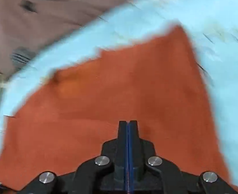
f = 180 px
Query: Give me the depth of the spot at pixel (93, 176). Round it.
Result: 7 centimeters
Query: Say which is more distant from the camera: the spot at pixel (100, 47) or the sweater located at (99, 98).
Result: the spot at pixel (100, 47)
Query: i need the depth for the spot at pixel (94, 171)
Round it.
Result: 7 centimeters
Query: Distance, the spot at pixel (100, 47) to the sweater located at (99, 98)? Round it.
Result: 12 centimeters
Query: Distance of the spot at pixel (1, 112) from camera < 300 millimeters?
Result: no
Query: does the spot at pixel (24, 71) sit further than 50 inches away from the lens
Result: no
